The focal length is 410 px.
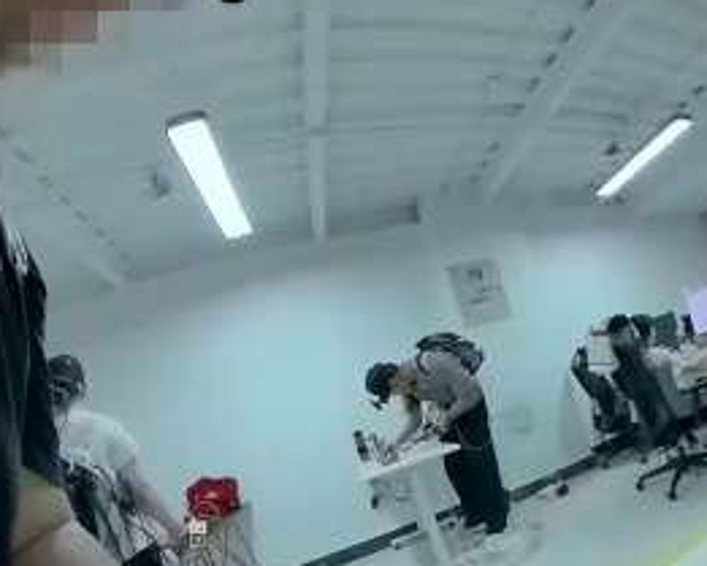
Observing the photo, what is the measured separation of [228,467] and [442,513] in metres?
1.83

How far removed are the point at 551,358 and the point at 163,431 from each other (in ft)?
11.37

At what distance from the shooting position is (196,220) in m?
3.52

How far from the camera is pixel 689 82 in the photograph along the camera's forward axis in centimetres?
257.4

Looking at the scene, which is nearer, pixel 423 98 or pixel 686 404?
pixel 686 404

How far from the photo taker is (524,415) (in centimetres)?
325.6

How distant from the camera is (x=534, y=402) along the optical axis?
3.30 metres

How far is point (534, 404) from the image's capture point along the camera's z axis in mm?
3290

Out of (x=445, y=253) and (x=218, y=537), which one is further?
(x=445, y=253)

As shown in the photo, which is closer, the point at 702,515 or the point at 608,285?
the point at 702,515

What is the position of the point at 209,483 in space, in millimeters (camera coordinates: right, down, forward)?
(-1201, 1471, 3065)

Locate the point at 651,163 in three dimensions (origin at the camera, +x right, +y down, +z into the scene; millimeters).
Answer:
(3081, -1503, 3736)

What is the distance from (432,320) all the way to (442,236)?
80.9cm

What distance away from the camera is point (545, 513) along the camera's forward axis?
2.40m

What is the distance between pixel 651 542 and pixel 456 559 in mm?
1177

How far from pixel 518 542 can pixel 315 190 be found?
2.78 m

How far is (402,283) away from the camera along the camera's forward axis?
148.03 inches

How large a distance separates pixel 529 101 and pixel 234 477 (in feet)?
12.06

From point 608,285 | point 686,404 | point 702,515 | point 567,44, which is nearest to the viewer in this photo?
point 702,515

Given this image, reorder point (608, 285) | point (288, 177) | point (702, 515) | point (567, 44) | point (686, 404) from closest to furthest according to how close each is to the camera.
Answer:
point (702, 515) → point (686, 404) → point (567, 44) → point (288, 177) → point (608, 285)

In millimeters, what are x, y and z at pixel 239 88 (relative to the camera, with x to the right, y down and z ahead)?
(-678, -1099, 2429)

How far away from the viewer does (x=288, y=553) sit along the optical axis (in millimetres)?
3002

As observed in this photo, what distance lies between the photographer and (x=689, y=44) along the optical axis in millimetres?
2189
